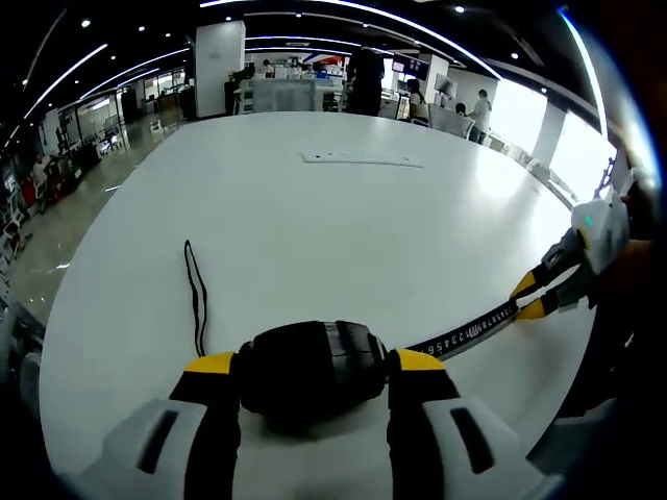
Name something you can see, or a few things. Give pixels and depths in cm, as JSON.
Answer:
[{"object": "black tape measure case", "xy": [310, 367], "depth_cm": 8.2}]

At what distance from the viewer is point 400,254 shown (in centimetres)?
25.3

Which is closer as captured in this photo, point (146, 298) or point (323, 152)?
point (146, 298)

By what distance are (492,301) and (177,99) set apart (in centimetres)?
616.5

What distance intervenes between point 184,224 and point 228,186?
0.343ft

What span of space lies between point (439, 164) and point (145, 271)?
687mm

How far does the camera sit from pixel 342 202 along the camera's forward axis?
31.7 centimetres

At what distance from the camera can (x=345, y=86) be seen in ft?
7.653

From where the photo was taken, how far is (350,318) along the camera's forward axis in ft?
0.627

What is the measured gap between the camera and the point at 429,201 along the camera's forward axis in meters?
0.355

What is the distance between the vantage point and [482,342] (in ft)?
0.572

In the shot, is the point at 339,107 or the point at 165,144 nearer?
the point at 165,144

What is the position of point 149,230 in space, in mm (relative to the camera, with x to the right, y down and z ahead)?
(-246, -32, 242)

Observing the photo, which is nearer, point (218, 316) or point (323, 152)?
point (218, 316)

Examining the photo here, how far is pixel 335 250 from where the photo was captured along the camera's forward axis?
24.8 cm

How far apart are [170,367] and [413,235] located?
1.033 ft

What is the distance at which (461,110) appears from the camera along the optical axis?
253.5cm

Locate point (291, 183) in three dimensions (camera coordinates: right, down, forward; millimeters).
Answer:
(-50, -113, 343)
